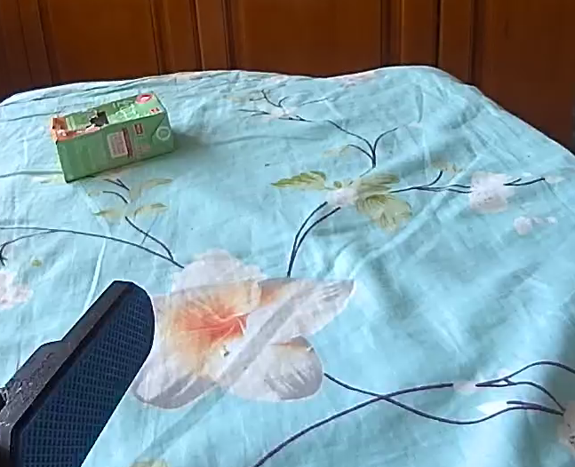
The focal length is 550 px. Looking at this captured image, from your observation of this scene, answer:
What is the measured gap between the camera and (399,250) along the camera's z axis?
0.270 meters

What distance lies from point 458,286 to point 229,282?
0.354 feet

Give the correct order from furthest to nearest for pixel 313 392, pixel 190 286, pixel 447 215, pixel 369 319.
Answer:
pixel 447 215
pixel 190 286
pixel 369 319
pixel 313 392

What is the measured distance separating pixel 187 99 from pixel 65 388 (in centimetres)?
41.2

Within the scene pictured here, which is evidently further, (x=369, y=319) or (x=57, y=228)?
(x=57, y=228)

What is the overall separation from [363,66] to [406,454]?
2.865 feet

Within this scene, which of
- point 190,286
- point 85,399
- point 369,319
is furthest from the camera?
point 190,286

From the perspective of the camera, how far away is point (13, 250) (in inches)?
11.71

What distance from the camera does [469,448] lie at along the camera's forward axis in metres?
0.172

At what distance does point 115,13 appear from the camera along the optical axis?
1.009 m

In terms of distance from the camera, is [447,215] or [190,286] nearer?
[190,286]

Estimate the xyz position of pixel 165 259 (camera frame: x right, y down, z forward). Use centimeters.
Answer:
(-6.4, 1.5, 28.5)

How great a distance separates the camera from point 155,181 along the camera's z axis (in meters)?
0.352

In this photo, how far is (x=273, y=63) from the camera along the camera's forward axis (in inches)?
39.12

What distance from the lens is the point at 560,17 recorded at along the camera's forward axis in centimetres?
81.3

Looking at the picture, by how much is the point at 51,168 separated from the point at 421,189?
263mm

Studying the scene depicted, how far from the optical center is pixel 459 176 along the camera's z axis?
323mm

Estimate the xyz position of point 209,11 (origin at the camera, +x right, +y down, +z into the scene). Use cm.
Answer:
(-15.6, -40.6, 96.1)

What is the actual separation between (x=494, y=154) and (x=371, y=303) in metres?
0.161

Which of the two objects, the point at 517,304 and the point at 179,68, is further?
the point at 179,68

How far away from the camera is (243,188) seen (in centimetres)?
33.6

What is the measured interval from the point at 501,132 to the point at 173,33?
810 mm

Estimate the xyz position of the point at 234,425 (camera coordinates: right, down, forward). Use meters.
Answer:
(-0.021, 0.072, 0.195)
